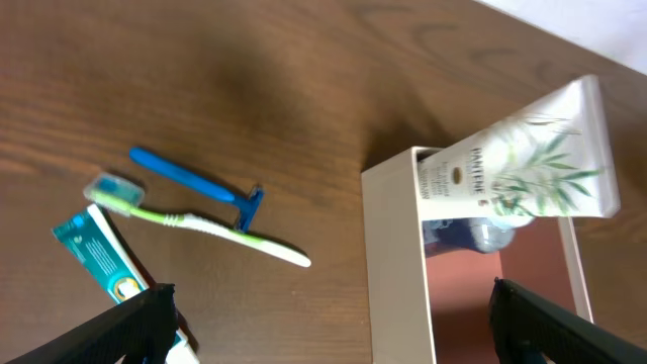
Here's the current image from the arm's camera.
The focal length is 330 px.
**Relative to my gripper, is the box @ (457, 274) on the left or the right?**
right

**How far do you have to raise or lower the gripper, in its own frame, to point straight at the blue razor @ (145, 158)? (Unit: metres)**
0.027 down

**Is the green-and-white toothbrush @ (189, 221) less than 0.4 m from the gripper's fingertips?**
Yes

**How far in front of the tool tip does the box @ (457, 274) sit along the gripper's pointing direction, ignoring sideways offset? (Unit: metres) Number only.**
0.218

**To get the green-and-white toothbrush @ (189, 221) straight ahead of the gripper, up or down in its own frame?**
down

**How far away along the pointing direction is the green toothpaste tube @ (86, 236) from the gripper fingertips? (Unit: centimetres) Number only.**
12.8

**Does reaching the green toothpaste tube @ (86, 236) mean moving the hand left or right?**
left

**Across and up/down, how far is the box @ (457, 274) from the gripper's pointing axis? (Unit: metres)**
0.150 to the right and 0.185 down

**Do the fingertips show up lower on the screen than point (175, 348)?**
No

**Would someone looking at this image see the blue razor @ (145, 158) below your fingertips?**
No

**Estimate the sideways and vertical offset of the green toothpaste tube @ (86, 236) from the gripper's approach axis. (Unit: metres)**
0.177 to the left and 0.069 down

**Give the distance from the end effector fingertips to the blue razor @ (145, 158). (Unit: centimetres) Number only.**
23.2

